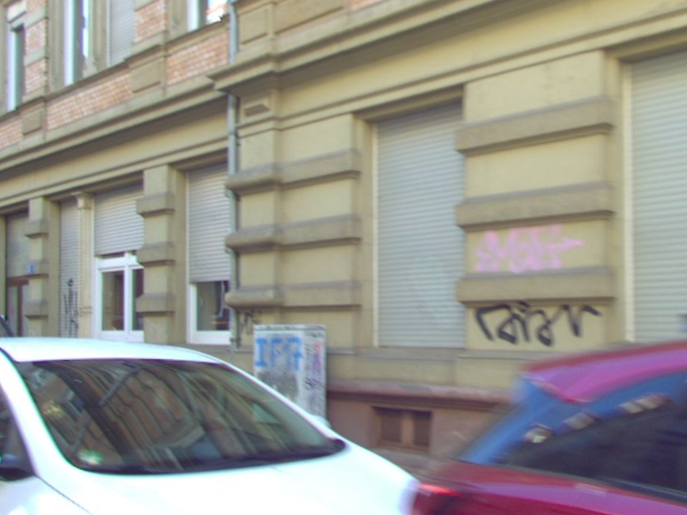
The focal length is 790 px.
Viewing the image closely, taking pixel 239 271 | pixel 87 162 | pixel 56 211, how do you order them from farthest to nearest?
pixel 56 211 → pixel 87 162 → pixel 239 271

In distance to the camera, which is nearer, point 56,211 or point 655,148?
point 655,148

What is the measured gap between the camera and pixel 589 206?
6119mm

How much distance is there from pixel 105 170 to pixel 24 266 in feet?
9.32

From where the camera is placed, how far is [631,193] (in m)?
6.20

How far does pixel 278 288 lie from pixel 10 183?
7681mm

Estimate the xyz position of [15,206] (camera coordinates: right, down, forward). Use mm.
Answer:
(-5687, -845, 14245)

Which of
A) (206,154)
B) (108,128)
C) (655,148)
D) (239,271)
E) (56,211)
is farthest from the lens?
(56,211)

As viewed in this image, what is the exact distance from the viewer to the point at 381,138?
325 inches

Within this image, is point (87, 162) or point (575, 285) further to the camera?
point (87, 162)

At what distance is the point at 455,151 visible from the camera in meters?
7.53

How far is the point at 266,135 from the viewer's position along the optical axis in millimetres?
9012

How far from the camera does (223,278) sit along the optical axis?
10.3 meters

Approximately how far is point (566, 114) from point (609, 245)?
1.10 meters

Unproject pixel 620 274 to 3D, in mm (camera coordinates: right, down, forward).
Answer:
(2153, 132, 6006)

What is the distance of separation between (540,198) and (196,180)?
5.65 metres

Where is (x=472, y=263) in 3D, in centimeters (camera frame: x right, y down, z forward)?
(115, 5, 698)

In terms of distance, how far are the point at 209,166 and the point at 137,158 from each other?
1434 mm

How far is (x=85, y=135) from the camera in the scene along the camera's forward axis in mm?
11942

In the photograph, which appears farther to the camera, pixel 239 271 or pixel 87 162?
pixel 87 162

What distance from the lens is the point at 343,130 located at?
27.1 feet

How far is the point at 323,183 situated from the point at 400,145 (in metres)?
0.94

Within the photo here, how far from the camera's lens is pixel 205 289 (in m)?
11.0
